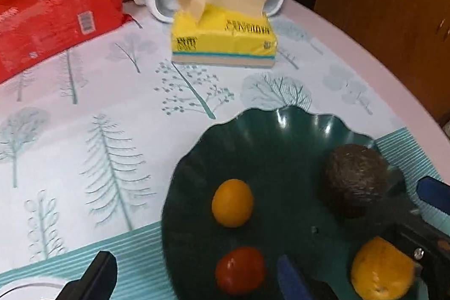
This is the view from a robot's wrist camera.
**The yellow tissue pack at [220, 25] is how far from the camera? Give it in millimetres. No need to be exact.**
276 mm

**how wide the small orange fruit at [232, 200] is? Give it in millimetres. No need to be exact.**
31 mm

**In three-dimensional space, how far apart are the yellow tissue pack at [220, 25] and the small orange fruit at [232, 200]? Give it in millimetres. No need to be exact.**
227 mm

